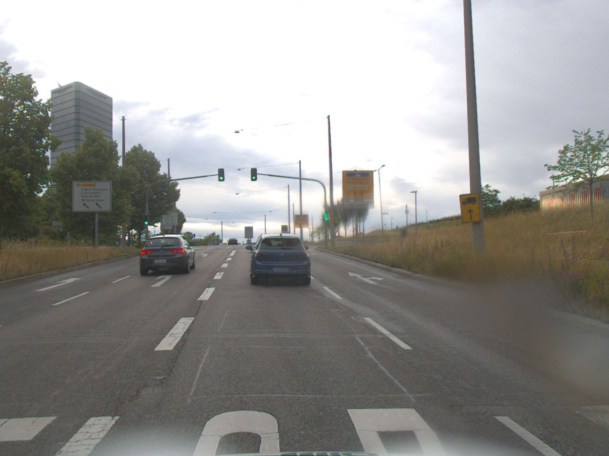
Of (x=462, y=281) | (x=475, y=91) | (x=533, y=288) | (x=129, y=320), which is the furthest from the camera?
(x=475, y=91)

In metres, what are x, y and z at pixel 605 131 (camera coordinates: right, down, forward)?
(13.74, -4.21, 28.24)

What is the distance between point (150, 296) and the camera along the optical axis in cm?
1510

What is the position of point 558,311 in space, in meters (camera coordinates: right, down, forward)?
(4.51, 1.41, 10.95)

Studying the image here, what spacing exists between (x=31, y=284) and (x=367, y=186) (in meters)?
23.5

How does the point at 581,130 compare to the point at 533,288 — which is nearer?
the point at 533,288

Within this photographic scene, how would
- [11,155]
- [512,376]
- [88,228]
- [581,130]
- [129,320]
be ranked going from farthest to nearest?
[88,228]
[581,130]
[11,155]
[129,320]
[512,376]

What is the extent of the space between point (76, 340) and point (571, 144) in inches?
1059

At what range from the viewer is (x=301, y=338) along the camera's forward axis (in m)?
8.89

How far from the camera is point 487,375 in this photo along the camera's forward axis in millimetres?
6689

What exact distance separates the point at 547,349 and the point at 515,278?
6.45 metres

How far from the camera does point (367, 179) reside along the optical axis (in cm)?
3937

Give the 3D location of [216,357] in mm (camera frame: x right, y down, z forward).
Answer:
(-1083, 1518, 7567)

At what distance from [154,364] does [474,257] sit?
13.7 metres

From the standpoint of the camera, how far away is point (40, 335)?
9.71 meters

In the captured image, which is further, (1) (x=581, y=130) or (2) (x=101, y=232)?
(2) (x=101, y=232)

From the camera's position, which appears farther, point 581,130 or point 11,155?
point 581,130

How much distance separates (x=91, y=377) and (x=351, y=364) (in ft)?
9.61

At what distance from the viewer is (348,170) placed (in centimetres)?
3932

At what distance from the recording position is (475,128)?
20.3 metres

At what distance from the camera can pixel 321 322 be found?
10542 mm

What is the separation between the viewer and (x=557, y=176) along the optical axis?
29.4m

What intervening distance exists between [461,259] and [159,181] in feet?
150
